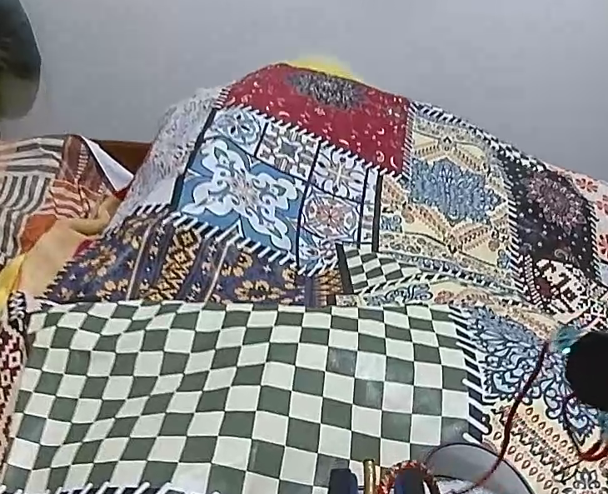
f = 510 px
Q1. So which is further, the surface at x=393, y=63 or the surface at x=22, y=172?
A1. the surface at x=393, y=63

Q2. Guess how far the surface at x=136, y=239 is from the lens. A rough figure will do.
A2. around 42 cm

Q3. From where this photo was taken, how far away is the surface at x=143, y=310? A rough figure will do.
A3. around 30 cm

Q4. Estimate the true distance between the surface at x=393, y=63 and the surface at x=279, y=226. A rough figure will do.
A4. around 100 cm

